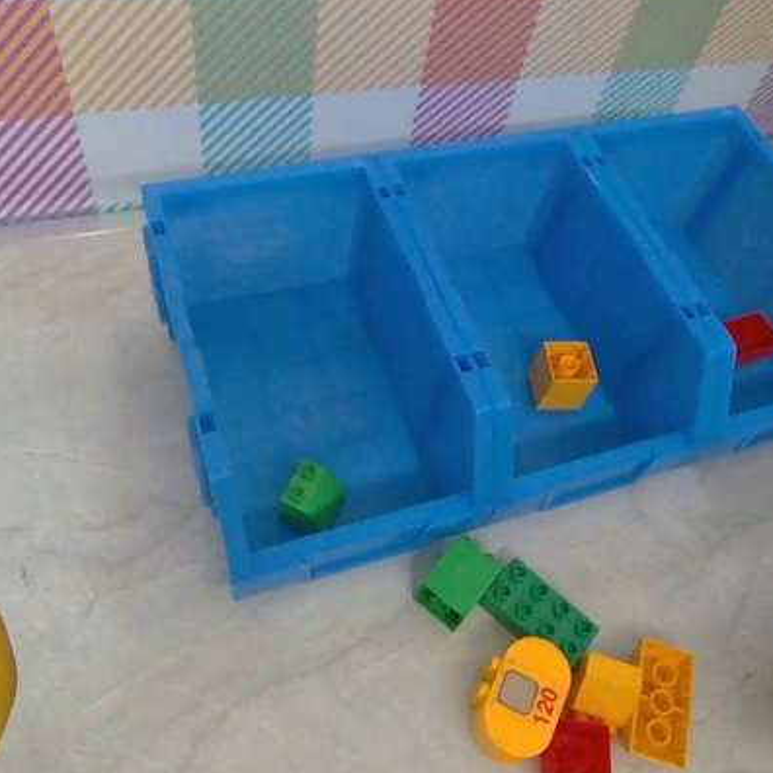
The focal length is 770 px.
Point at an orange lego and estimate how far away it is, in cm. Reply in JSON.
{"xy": [561, 373], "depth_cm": 52.5}
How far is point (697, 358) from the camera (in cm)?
46.2
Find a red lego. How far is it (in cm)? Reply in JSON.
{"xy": [578, 754], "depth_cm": 40.8}
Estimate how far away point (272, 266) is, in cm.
54.5
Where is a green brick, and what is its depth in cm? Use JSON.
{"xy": [451, 588], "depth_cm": 43.7}
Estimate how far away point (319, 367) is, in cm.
53.8
